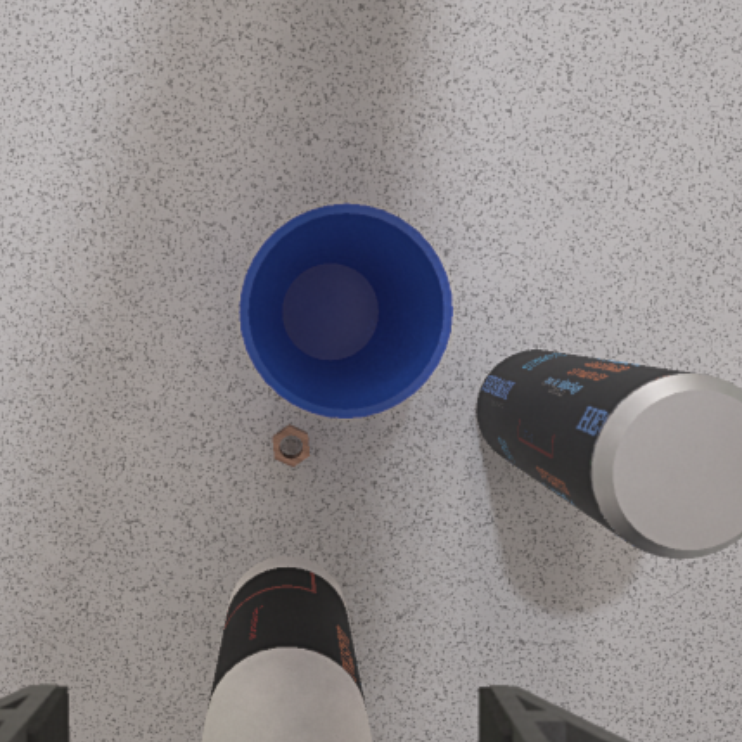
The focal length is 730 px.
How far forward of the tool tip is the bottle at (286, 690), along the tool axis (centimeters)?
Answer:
9.6 cm.
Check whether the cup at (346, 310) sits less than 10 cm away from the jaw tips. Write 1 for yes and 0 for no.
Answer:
0
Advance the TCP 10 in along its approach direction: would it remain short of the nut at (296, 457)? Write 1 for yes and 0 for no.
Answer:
0
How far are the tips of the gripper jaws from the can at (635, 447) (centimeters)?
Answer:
12.8 cm.
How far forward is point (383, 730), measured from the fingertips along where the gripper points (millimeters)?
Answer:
215 mm.
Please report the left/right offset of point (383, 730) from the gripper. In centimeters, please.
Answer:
4.3 cm to the right.
